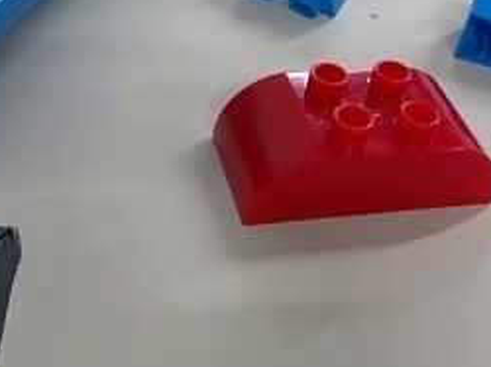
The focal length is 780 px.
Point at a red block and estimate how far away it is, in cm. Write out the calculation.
Location: (332, 140)
Edge pixels: (217, 150), (468, 127)
Apparent span = sqrt((468 - 217)**2 + (150 - 127)**2) = 252 px
True span ~ 6.0 cm
Distance = focal length * true span / apparent span = 780 * 6.0 / 252 = 18.6 cm
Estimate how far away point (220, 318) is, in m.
0.161
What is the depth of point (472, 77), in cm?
23.1
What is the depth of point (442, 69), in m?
0.233
